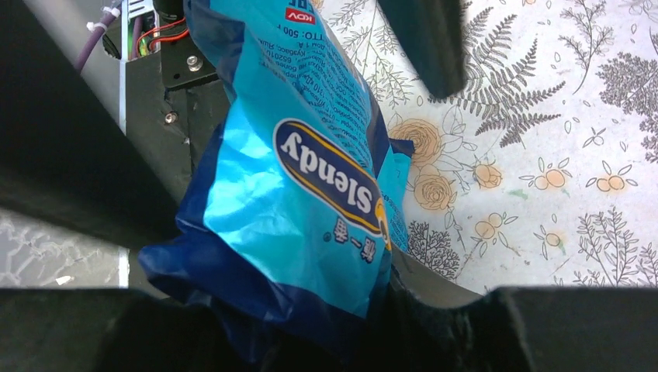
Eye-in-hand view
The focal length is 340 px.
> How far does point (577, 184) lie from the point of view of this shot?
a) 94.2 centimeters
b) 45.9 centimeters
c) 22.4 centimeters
c
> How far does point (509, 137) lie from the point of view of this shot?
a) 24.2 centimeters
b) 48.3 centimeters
a
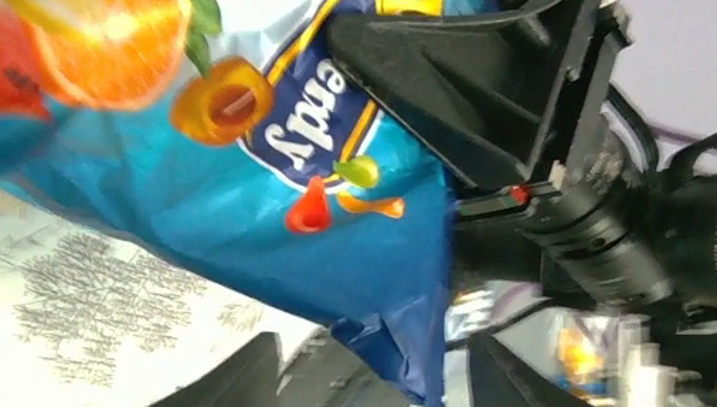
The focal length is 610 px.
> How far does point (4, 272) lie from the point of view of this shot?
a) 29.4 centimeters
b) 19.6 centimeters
b
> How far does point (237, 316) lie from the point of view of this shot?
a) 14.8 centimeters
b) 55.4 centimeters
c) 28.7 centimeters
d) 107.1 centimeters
c
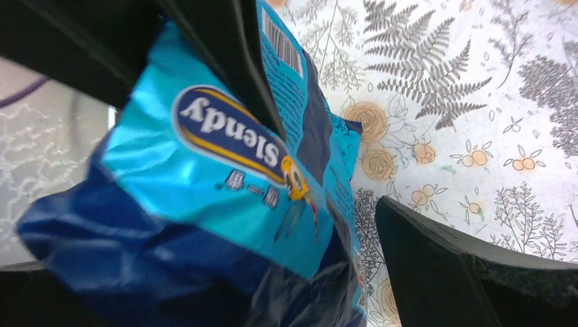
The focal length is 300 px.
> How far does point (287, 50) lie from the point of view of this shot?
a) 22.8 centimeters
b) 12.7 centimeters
b
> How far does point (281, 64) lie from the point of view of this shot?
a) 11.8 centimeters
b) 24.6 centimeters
a
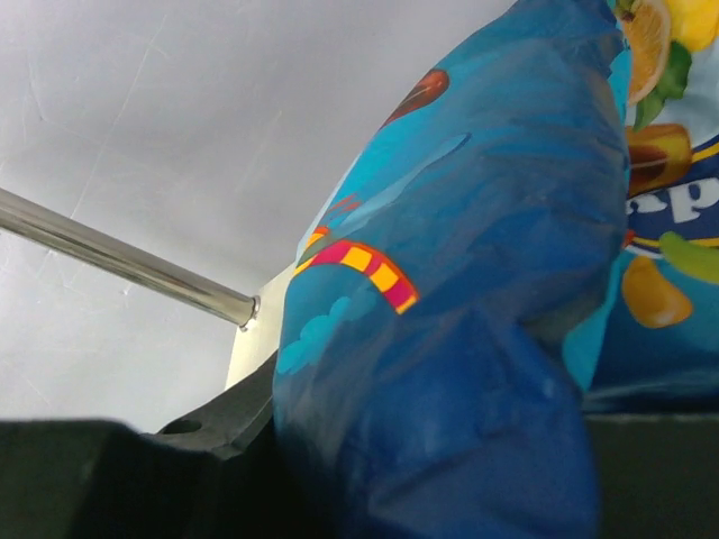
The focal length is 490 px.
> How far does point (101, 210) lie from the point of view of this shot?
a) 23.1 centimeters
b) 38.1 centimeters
b
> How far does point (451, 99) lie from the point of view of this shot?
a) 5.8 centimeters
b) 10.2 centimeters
b
